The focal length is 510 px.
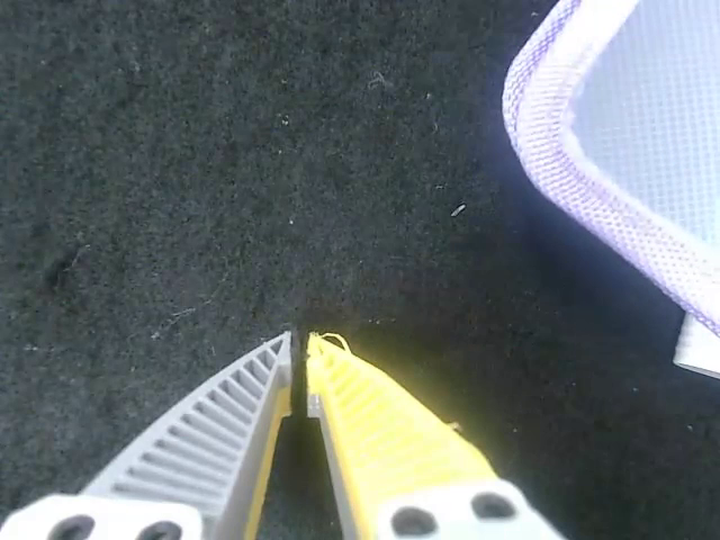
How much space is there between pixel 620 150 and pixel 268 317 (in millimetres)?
108

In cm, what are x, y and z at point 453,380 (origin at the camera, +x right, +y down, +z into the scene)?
(2.9, 3.2, 14.1)

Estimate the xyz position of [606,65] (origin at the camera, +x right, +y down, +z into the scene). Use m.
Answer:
(0.072, -0.055, 0.144)

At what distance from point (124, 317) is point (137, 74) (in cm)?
6.8

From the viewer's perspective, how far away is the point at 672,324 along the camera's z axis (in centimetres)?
14.0

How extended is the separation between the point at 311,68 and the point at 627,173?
0.305 ft

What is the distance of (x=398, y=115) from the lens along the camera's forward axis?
14.5cm

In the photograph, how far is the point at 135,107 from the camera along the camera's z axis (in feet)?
0.472

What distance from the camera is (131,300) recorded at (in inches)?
5.58

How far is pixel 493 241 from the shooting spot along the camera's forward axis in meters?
0.140

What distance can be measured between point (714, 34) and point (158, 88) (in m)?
0.159

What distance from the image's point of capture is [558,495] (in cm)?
14.0

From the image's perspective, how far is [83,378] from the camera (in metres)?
0.140

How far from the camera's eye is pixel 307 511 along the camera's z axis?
0.444 ft

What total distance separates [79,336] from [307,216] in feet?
0.232

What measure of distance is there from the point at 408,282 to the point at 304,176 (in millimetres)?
42

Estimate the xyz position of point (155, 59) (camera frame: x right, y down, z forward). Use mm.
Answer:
(-54, -57, 145)

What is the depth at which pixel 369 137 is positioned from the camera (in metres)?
0.144
